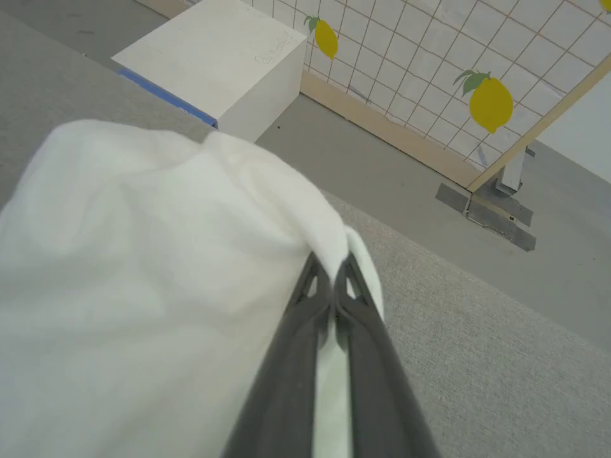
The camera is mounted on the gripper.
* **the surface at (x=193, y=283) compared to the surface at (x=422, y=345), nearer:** The surface at (x=193, y=283).
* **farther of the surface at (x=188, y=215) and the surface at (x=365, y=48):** The surface at (x=365, y=48).
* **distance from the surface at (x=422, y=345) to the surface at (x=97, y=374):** 16.3 centimetres.
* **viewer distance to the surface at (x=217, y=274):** 12.6 centimetres.
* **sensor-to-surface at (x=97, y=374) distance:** 12.4 centimetres.
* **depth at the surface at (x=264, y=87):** 59.9 centimetres.
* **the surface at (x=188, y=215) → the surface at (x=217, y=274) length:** 2.6 centimetres.
